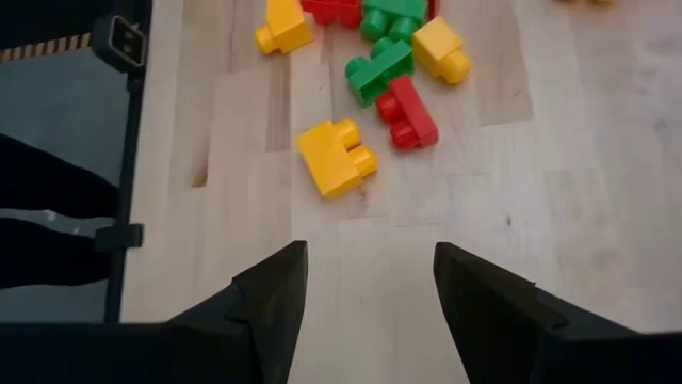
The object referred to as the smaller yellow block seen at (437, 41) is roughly 0.062 m long.
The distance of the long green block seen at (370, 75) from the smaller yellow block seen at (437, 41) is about 0.069 m.
